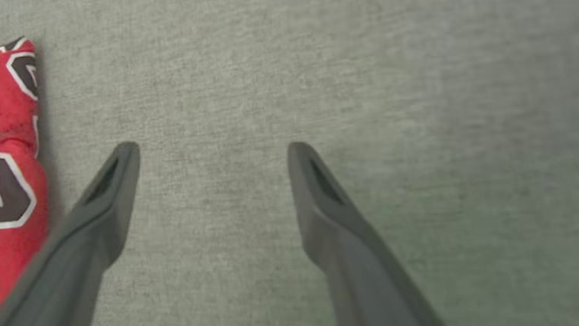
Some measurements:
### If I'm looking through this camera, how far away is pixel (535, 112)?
Roughly 127 millimetres

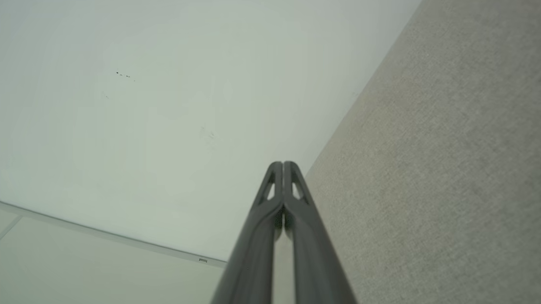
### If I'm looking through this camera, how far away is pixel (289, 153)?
Roughly 705 millimetres

